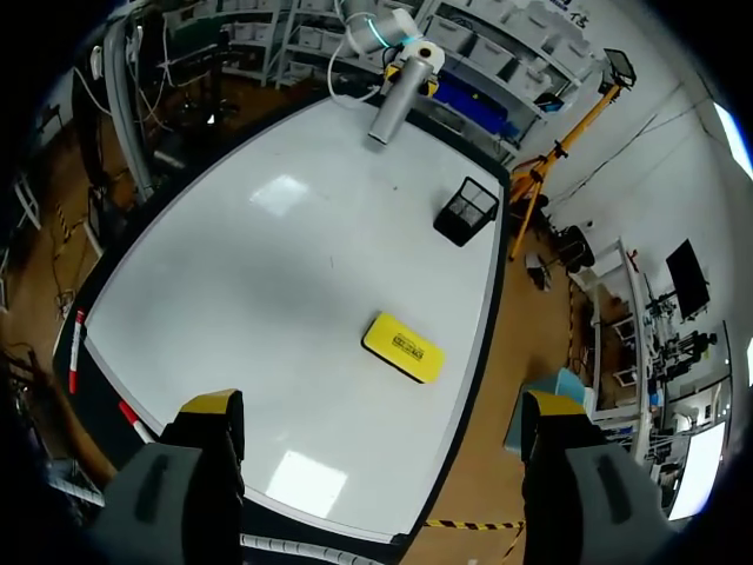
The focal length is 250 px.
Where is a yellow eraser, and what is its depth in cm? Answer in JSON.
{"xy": [391, 340], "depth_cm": 31.5}
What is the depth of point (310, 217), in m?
0.376
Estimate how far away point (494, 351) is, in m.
1.373
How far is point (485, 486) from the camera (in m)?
0.986
